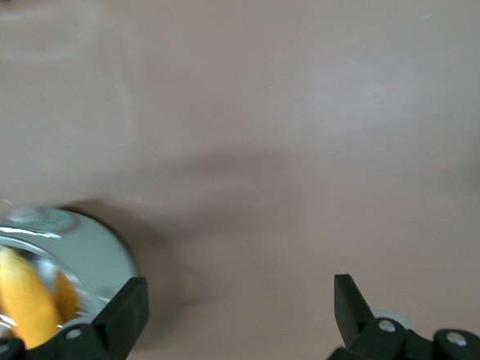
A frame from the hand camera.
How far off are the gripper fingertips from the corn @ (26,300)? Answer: 43.3 cm.
